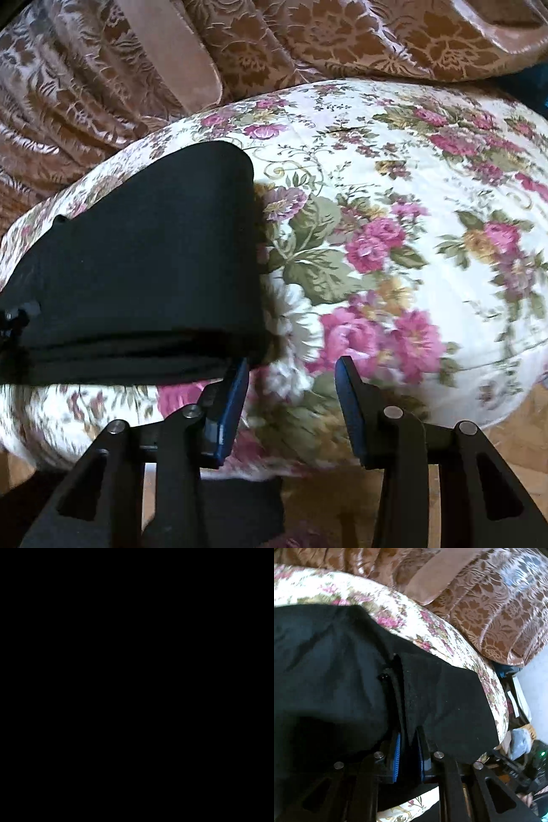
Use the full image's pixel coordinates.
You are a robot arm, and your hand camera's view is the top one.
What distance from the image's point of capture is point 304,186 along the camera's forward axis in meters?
0.230

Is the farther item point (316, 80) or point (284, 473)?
point (316, 80)

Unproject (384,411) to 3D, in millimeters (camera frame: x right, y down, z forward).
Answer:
(35, 44, 68)

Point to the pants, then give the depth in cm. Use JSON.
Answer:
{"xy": [137, 261], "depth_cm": 13.9}

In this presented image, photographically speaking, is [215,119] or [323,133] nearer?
[323,133]

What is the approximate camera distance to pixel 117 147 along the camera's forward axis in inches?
19.74

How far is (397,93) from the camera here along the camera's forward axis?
1.114 feet

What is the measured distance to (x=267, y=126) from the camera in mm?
333

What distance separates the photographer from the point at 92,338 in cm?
11.2

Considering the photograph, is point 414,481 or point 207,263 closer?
point 414,481

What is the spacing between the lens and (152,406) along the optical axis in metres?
0.129

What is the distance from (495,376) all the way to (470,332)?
3.3cm

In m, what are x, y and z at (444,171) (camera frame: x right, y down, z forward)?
(0.168, -0.107, 0.204)

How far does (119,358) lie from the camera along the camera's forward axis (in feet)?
0.398

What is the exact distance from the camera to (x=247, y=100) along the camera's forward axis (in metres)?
0.426

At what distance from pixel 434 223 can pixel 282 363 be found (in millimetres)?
150

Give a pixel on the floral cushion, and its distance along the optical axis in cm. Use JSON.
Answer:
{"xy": [419, 210], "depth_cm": 17.7}

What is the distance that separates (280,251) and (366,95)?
371 millimetres

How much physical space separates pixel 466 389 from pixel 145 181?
0.267 meters
